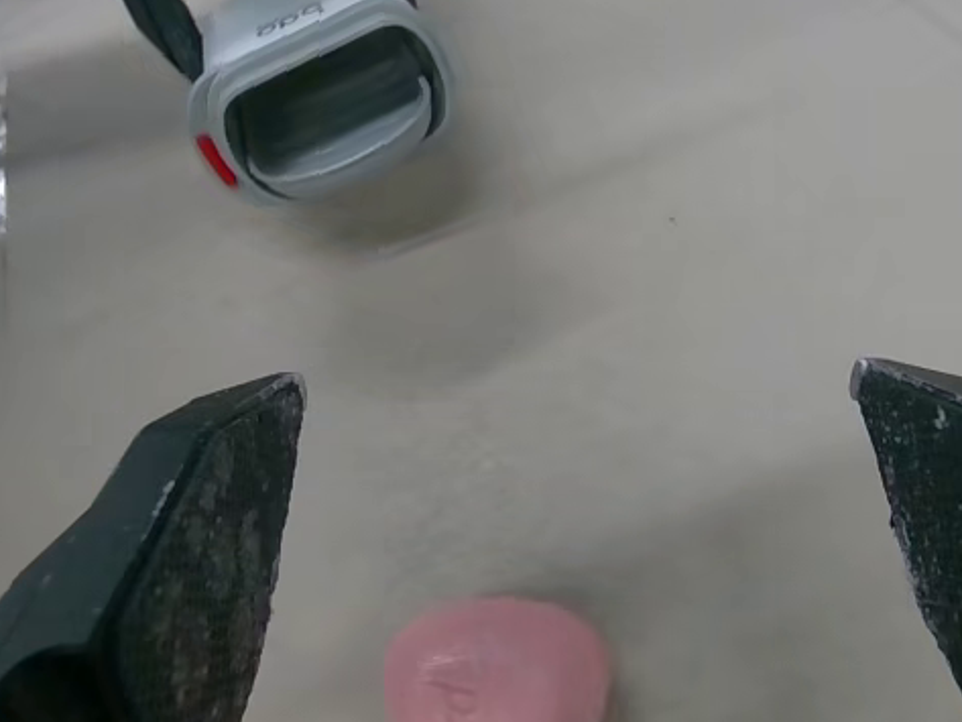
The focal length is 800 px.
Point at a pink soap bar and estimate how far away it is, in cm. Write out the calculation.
Position in the image: (495, 682)
Edge pixels: (387, 700), (605, 700)
Size in the image = 605 − 387 = 218 px
True size ≈ 4.2 cm
Distance from the camera = focal length × true size ÷ size in the image = 800 × 4.2 ÷ 218 = 15.4 cm
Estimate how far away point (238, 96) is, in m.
0.221
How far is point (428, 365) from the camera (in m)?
0.225
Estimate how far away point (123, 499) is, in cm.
6.5
